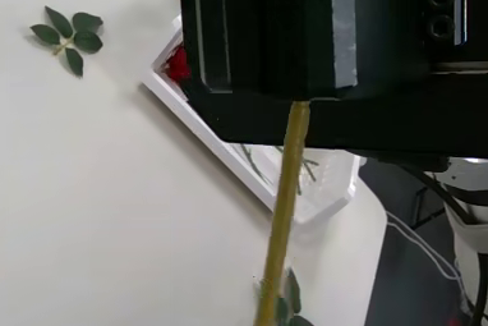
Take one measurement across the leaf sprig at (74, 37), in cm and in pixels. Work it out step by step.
Actual size ≈ 7.8 cm
Opposite edges: (49, 19), (96, 52)
Apparent size = √((96 − 49)² + (52 − 19)²) = 57 px
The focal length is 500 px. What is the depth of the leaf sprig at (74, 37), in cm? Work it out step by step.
Distance from the camera = focal length × actual size / apparent size = 500 × 7.8 / 57 = 68.4 cm
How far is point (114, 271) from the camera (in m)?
0.521
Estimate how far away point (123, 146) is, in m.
0.650
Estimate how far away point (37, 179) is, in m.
0.527
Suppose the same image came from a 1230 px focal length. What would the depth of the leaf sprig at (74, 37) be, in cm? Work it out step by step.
Distance from the camera = focal length × actual size / apparent size = 1230 × 7.8 / 57 = 168.3 cm
